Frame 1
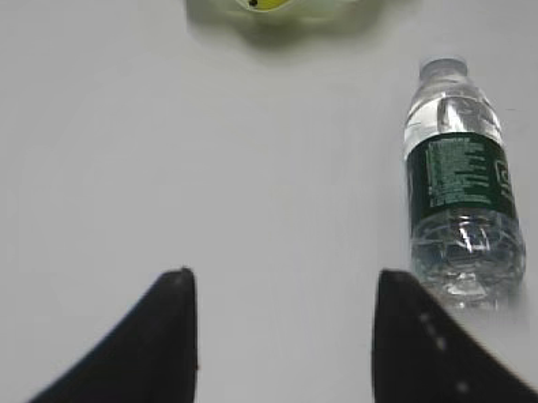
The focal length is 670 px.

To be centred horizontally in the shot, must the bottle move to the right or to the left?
Left
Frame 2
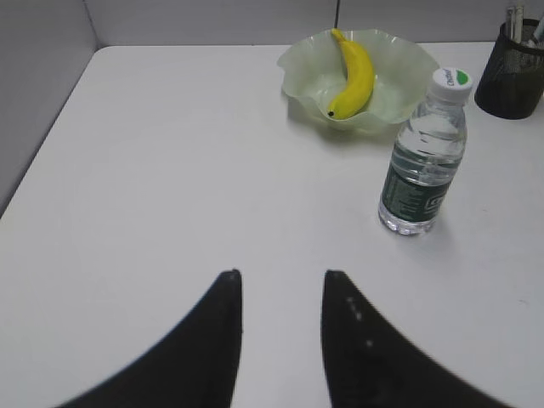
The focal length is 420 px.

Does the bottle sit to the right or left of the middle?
Right
